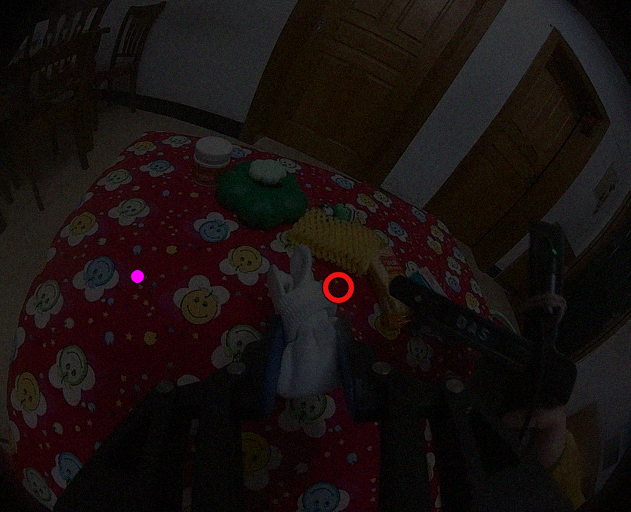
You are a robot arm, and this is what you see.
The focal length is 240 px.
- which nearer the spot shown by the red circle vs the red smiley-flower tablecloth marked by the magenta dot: The red smiley-flower tablecloth marked by the magenta dot
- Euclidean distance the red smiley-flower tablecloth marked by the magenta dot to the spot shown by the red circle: 17 cm
